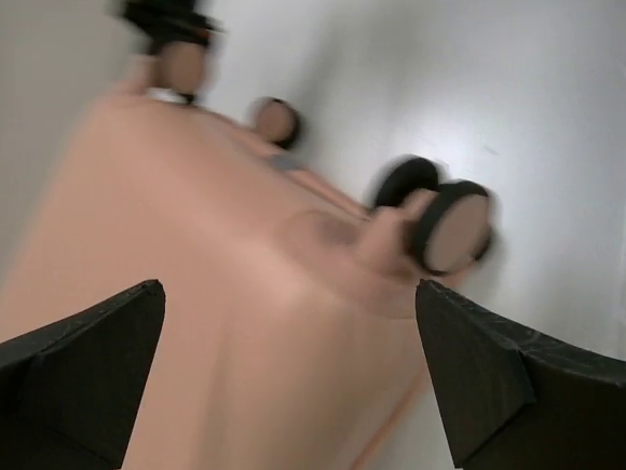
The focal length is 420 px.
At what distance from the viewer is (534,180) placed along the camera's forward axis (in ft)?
1.241

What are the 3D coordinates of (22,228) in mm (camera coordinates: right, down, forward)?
(-453, -10, 642)

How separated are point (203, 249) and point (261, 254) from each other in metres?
0.050

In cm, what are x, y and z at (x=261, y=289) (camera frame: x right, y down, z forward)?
(-3.2, 3.4, 26.2)

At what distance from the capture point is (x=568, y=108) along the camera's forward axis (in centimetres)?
37.4

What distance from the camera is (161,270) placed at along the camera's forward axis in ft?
1.016

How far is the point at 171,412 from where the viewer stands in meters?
0.286

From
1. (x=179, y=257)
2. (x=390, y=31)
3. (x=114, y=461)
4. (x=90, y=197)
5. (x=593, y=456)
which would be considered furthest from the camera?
(x=390, y=31)

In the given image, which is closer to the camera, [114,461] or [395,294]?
[114,461]

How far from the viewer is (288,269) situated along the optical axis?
0.259 meters

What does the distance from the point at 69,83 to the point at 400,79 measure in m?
0.549

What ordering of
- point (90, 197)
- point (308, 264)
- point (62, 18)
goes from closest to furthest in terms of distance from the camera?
1. point (308, 264)
2. point (90, 197)
3. point (62, 18)

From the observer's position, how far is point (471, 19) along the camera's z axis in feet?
1.430

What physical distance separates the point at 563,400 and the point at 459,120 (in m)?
0.401

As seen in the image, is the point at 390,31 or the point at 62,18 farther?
the point at 62,18

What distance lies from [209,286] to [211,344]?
0.124ft

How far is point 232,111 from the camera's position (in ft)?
1.975

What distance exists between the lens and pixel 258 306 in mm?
262

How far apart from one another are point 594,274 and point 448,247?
0.554 ft

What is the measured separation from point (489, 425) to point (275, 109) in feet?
1.506

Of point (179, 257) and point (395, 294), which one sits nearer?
point (395, 294)

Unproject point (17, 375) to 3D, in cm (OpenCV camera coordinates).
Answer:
(-5.2, 2.5, 7.2)

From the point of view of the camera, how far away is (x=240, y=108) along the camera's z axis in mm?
595
